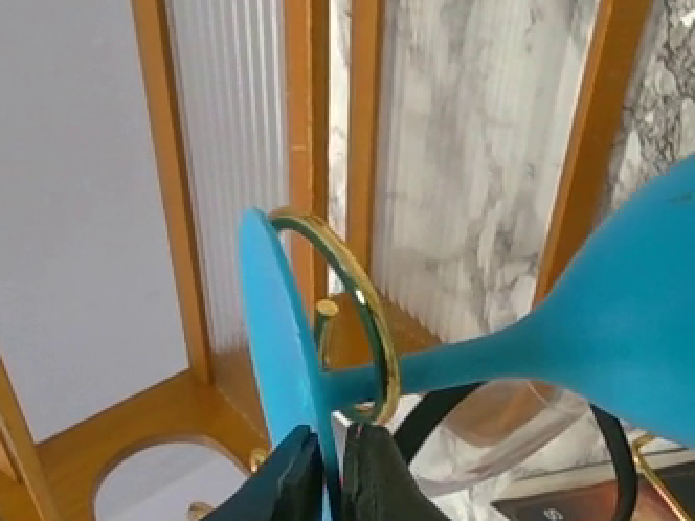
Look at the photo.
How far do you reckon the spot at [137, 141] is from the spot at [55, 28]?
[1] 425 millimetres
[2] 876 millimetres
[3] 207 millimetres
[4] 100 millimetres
4
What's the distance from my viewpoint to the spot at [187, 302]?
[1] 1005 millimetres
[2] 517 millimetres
2
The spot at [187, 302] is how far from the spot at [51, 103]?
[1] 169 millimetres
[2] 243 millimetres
1
